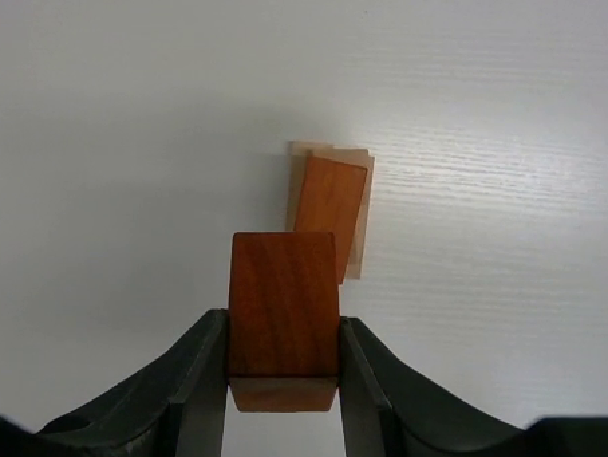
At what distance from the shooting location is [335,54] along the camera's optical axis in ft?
1.053

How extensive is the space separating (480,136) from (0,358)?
34.9cm

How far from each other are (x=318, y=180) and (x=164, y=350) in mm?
170

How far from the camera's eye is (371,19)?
318 millimetres

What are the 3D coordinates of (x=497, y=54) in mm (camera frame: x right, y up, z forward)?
(114, 103, 317)

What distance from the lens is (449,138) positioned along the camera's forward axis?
0.324 meters

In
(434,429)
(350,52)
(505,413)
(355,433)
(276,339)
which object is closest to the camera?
(434,429)

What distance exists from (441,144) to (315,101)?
81 mm

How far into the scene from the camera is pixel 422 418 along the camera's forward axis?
0.073 m

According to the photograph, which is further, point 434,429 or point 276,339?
point 276,339

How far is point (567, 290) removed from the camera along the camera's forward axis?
0.332 metres

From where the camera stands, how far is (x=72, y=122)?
332 millimetres

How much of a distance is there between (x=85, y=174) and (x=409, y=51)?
0.216 m

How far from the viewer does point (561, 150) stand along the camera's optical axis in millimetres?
322

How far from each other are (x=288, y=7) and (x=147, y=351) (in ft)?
0.777

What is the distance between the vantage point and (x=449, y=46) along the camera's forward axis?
0.318 meters

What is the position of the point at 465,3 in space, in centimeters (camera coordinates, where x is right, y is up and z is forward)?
(9.5, 13.2, 31.5)

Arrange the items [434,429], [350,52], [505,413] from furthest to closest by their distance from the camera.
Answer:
[505,413], [350,52], [434,429]

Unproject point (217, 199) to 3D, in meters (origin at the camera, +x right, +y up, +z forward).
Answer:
(-0.055, 0.019, 0.334)

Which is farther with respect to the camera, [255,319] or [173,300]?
[173,300]

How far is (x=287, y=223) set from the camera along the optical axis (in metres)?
0.329

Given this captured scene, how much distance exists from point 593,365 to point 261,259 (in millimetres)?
289

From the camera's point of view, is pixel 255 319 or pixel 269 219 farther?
pixel 269 219
